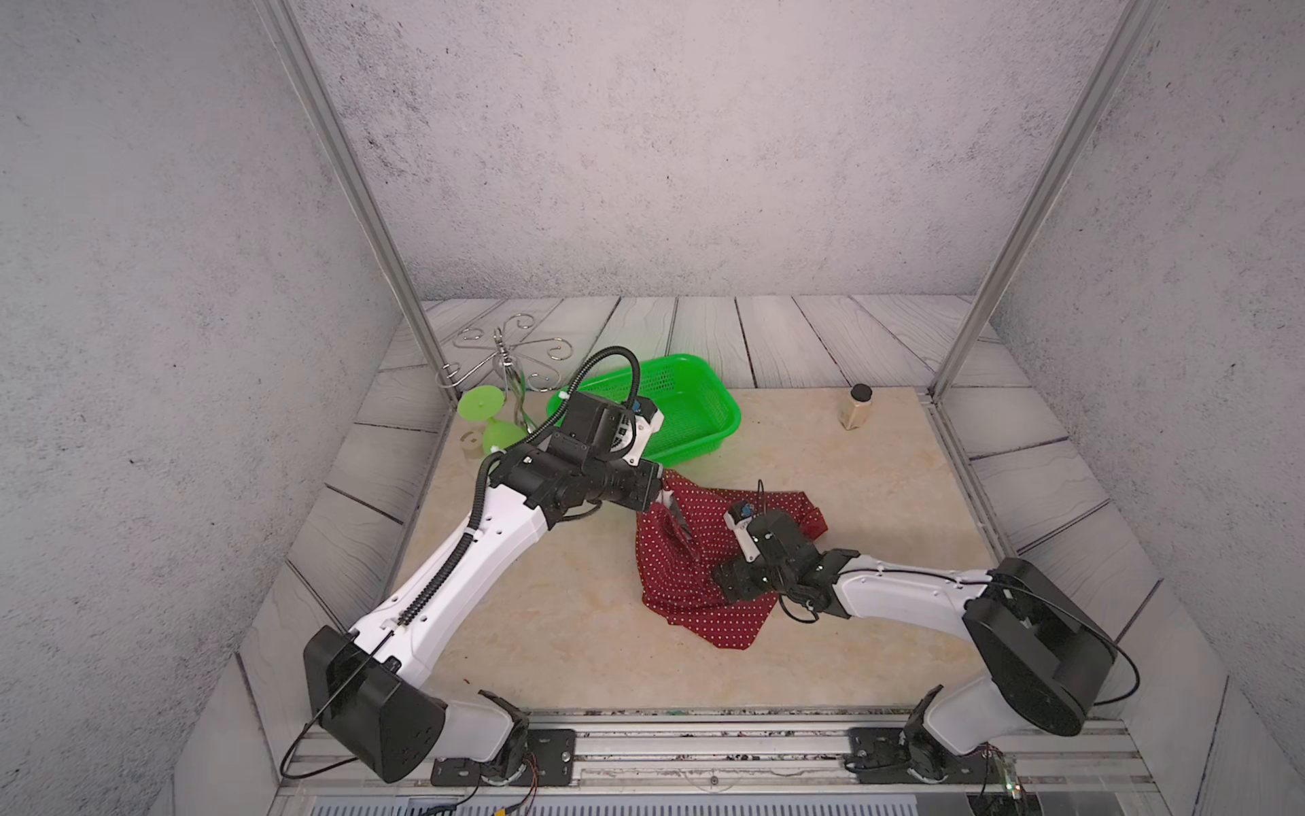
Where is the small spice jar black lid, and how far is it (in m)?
(853, 417), 1.124 m
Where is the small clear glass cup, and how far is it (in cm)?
(472, 447), 99.9 cm
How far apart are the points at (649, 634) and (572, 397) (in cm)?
47.6
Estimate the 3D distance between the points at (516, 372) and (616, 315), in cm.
30.1
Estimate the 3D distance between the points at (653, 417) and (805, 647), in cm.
47.7
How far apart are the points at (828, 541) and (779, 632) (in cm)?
20.2
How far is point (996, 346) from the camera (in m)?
1.062
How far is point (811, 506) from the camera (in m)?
1.001
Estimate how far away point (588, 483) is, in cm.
56.2
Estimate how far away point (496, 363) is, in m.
0.901
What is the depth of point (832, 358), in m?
1.211
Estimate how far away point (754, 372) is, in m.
1.239
